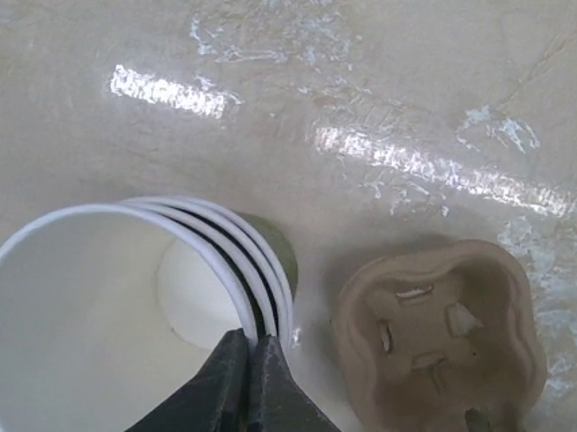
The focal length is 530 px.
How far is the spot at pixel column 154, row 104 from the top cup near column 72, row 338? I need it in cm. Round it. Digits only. 16
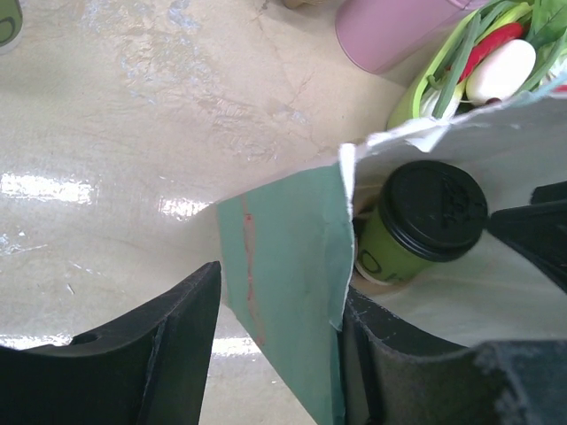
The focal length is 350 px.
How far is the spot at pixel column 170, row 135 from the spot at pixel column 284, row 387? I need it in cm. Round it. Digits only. 28
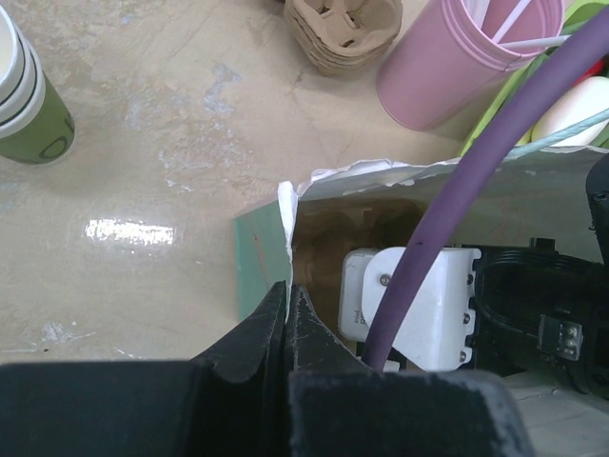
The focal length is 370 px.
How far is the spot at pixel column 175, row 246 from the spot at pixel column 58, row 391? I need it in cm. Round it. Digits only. 35
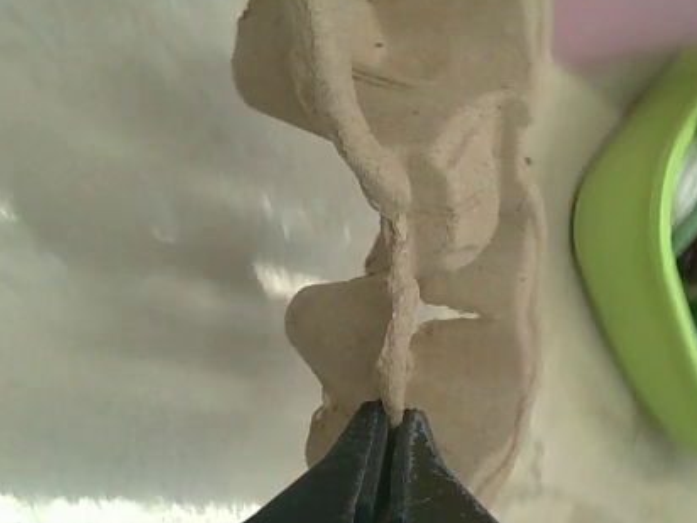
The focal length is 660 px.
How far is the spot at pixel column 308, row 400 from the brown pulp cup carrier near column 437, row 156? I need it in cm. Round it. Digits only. 19
